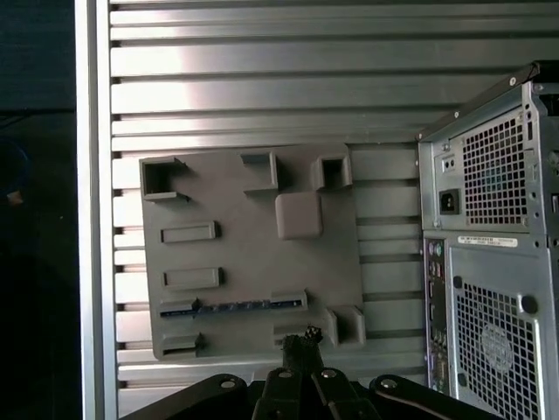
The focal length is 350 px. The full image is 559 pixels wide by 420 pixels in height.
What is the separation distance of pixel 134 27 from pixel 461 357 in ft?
1.483

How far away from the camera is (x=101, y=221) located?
0.357 m

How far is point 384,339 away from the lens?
362mm

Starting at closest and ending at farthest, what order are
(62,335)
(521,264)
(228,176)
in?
(521,264) → (228,176) → (62,335)

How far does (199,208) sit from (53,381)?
1149mm

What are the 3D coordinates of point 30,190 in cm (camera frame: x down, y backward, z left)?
(-8.2, -114.3, 82.9)

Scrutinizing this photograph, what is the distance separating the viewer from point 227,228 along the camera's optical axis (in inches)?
13.89

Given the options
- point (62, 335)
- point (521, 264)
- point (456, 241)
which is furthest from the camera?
point (62, 335)

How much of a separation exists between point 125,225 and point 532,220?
34.6 centimetres

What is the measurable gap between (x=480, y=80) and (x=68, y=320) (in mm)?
1279

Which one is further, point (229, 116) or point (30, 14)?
point (30, 14)

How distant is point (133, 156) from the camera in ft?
1.191

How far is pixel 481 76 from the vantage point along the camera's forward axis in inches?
14.64

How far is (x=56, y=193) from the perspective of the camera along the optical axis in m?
1.142

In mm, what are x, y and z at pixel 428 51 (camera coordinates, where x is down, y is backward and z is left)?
(-177, -371, -162)

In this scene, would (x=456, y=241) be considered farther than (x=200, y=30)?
No

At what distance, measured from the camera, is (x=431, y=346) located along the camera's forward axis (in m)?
0.340

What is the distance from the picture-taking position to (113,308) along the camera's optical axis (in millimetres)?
355

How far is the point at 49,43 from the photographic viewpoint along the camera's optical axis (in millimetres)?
1185

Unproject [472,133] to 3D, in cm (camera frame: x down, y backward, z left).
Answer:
(-6.8, -28.7, -16.2)

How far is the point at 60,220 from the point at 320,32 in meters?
1.108

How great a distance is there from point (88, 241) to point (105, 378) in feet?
0.464

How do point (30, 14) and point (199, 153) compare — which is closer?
point (199, 153)
